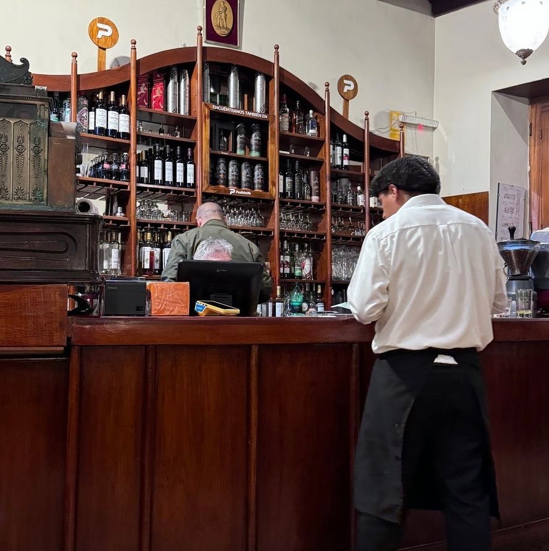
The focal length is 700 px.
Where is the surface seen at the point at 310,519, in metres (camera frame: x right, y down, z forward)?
(0.13, 0.88, 2.55)

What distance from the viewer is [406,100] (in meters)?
7.00

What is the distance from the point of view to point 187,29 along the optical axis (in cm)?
563

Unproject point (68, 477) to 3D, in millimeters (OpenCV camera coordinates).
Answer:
(-652, 640, 2200)

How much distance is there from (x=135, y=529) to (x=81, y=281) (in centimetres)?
84

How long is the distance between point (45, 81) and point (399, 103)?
3647 millimetres

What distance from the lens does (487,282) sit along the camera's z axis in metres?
2.30

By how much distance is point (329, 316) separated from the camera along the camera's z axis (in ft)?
8.82

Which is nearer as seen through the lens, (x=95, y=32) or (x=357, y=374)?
(x=357, y=374)

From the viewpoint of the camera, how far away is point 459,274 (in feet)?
7.16

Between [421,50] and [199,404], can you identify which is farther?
[421,50]

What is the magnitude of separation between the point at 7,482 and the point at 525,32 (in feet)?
13.6

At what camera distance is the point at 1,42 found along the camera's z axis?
4804mm

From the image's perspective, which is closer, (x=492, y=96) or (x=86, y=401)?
(x=86, y=401)

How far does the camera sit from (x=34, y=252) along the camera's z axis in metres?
2.13

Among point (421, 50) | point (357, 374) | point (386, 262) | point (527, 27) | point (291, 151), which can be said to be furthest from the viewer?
point (421, 50)

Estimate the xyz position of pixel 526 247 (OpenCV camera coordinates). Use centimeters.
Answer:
(134, -15, 376)

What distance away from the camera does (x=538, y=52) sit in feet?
21.0

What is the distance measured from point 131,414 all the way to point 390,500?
0.87 m

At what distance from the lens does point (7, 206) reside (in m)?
2.13

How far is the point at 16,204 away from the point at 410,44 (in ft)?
19.0

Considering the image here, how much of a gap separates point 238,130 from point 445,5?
10.2 ft

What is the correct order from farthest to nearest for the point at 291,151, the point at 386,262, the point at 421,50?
the point at 421,50
the point at 291,151
the point at 386,262
